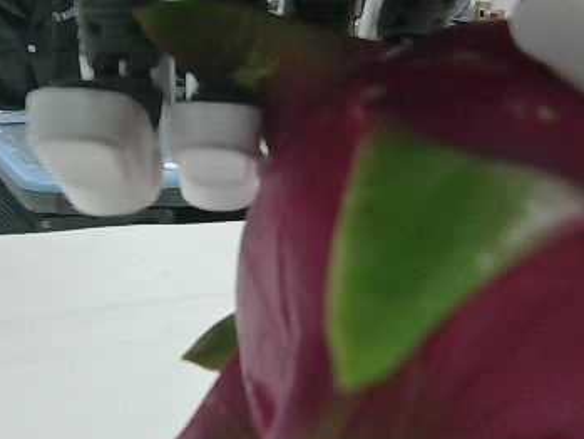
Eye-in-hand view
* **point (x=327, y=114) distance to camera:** 3.7 in
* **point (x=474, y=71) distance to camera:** 3.6 in
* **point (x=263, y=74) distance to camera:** 4.6 in
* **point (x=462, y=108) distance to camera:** 3.5 in
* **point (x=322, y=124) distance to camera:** 3.7 in
